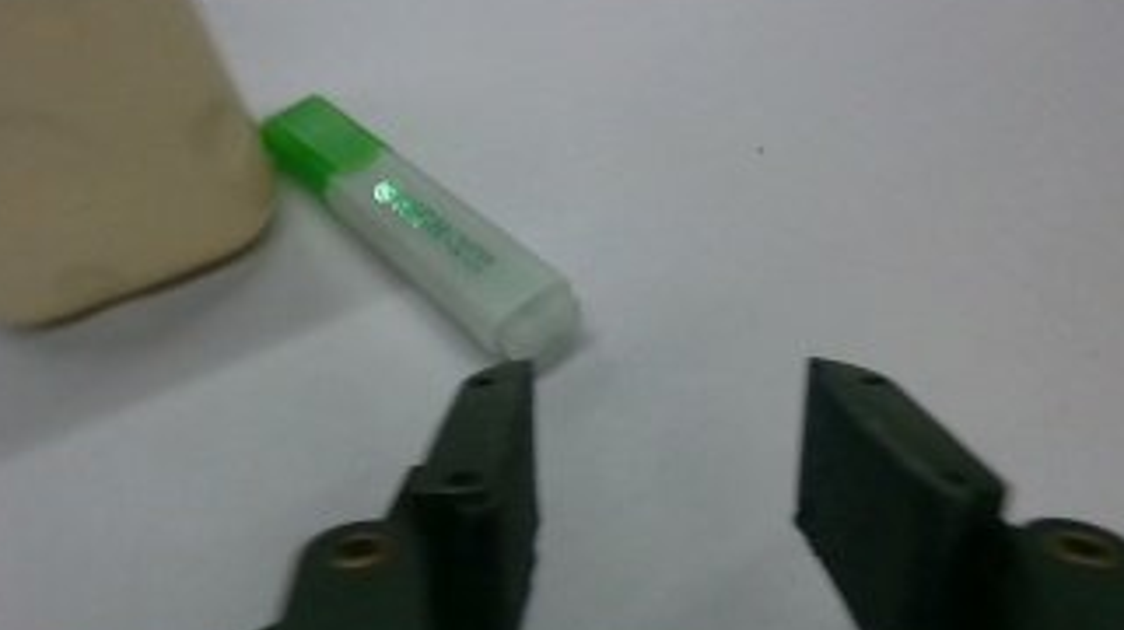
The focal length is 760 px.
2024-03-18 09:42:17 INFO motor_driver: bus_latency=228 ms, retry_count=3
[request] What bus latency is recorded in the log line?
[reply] 228 ms
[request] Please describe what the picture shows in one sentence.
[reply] A highlighter with a green cap lies on a white surface beside a partly visible tan object with a rounded corner, with two dark gripper fingers in the foreground.
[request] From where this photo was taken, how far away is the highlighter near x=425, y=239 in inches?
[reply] About 7.5 inches from the camera.
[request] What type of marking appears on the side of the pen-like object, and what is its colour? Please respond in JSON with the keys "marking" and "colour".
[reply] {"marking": "shiny printed lettering", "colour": "green"}
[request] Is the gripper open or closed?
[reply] The gripper is open.
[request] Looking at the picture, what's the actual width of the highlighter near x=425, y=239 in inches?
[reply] 0.9 inches or so.
